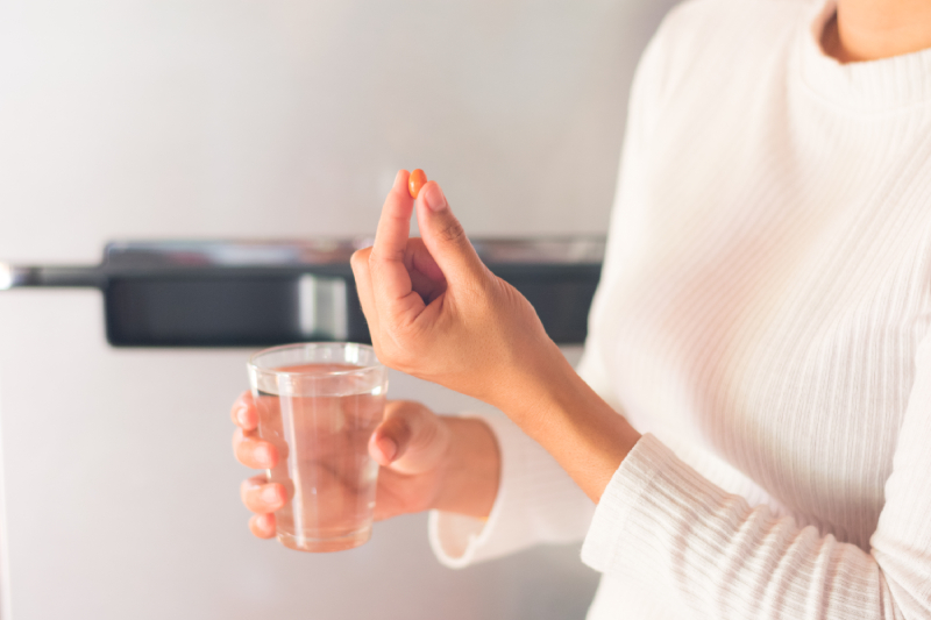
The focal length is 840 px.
Question: Need depth of the drinking glass located at (320, 437) from the camera. (Unit: millimetres) Roughly is fine.
Answer: roughly 470 millimetres

Question: The length of the drinking glass located at (320, 437) is what in millimetres? Roughly is fine.
Answer: roughly 118 millimetres

